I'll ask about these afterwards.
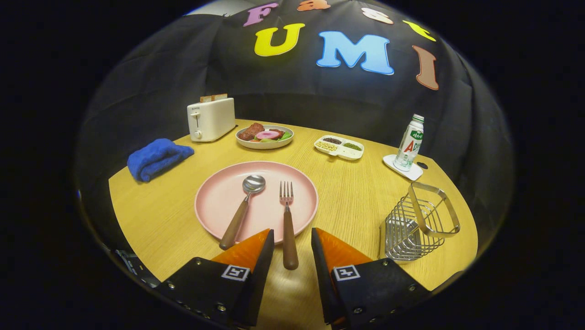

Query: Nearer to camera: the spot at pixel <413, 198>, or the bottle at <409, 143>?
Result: the spot at pixel <413, 198>
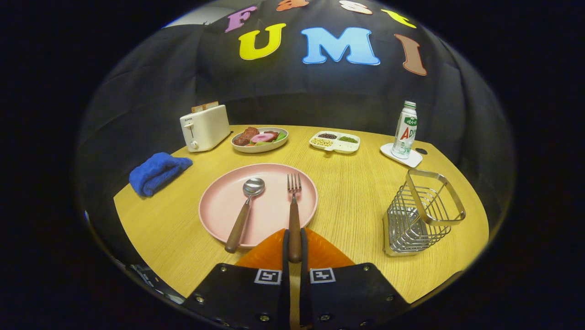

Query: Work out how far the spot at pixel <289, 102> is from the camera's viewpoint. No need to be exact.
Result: Around 691 millimeters.
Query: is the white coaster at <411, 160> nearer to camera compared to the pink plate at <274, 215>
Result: No.
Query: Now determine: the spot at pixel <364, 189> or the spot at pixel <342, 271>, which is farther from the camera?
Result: The more distant is the spot at pixel <364, 189>.
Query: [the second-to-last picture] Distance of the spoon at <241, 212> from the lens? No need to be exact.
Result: Its depth is about 198 millimeters.
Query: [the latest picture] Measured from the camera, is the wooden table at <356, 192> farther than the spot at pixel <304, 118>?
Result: No.
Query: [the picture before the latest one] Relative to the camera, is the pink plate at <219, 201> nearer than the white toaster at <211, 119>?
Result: Yes.
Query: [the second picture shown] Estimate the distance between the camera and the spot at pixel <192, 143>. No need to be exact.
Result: 464 millimeters from the camera.
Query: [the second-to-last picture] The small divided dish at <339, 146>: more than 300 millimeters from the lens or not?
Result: Yes.
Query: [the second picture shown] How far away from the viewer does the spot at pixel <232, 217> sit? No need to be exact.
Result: I'd say 231 millimeters.
